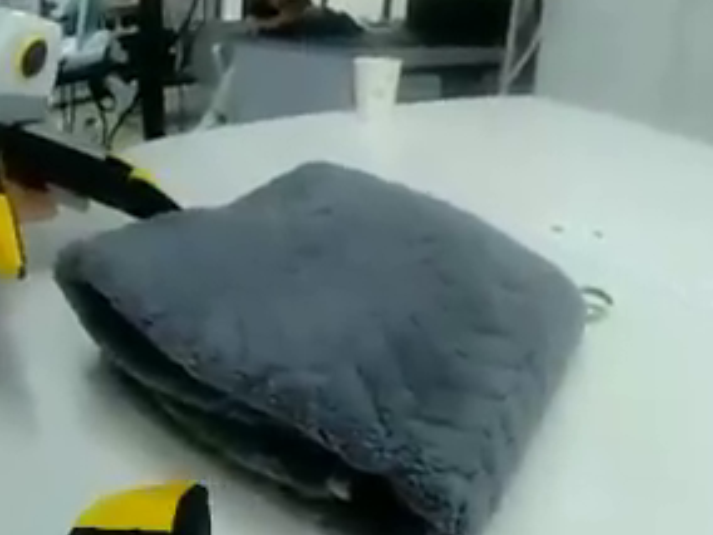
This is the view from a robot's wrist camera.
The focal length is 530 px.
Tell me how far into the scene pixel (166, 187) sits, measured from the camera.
48.4 cm.
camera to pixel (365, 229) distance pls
24.8 cm.
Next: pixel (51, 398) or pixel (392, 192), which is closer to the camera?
Pixel (51, 398).
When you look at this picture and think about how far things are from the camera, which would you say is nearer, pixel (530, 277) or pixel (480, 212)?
Pixel (530, 277).
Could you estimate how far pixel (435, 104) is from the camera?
88.8 cm.
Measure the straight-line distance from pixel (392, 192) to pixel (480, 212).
17.4 cm.
